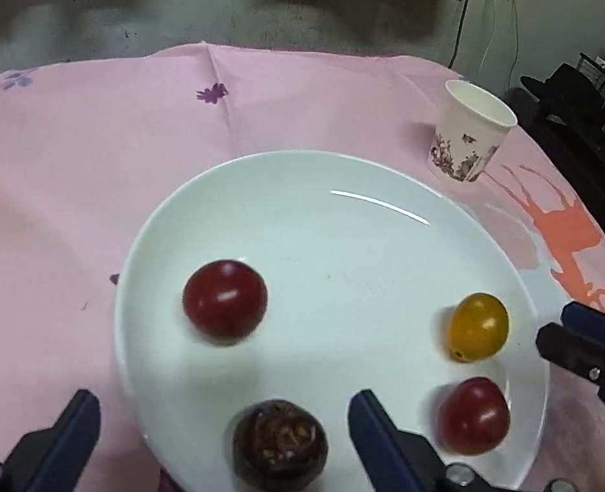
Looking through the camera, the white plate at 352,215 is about 11.0 inches away.
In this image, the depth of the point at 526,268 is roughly 11.8 inches.
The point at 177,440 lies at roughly 5.6 inches from the camera.
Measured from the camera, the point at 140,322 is 6.8 inches away.
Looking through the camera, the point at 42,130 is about 10.9 inches away.
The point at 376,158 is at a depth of 13.5 inches.
